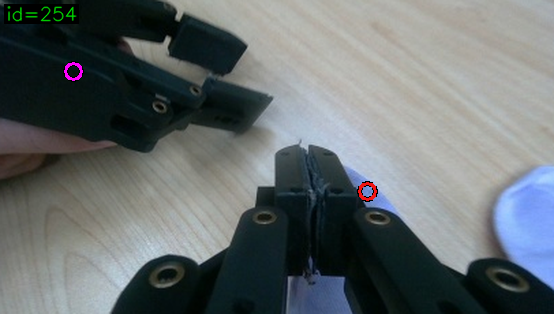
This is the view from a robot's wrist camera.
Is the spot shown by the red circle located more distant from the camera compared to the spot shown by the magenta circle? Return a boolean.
True
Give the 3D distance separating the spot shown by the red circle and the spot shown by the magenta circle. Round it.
12 centimetres
